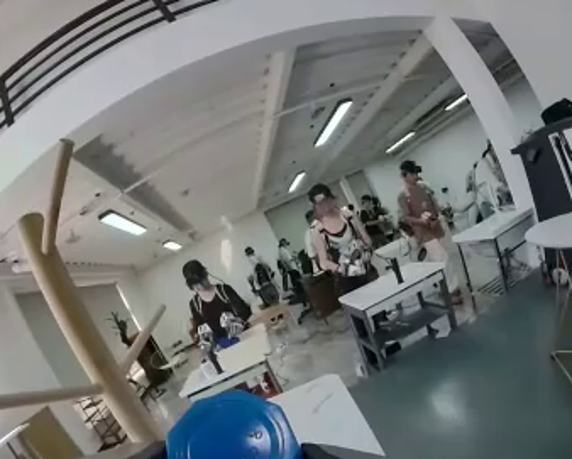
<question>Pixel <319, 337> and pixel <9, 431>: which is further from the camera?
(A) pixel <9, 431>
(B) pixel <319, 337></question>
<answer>B</answer>
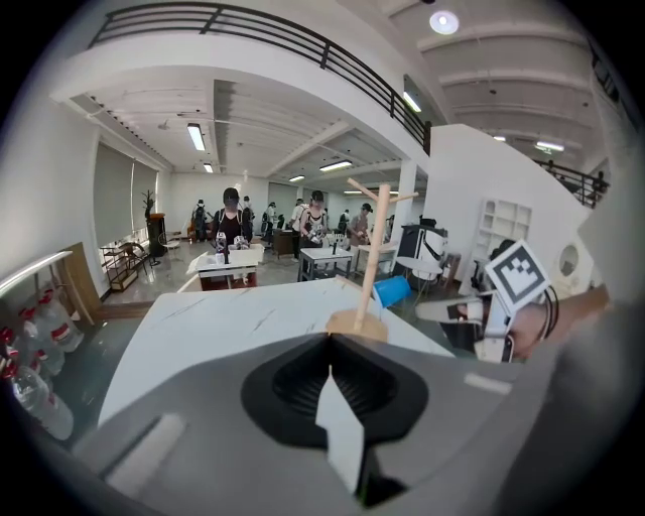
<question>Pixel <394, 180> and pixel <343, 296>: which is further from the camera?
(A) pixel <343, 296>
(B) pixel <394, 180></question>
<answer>B</answer>
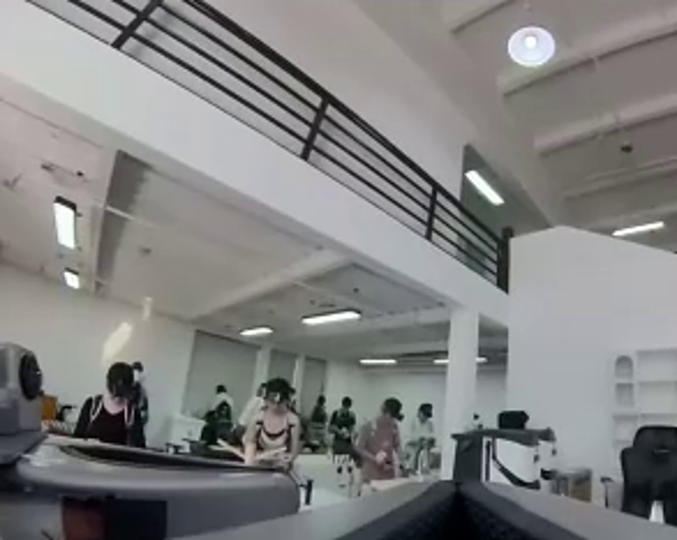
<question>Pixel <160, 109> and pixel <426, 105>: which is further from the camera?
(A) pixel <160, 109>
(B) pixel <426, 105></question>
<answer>B</answer>
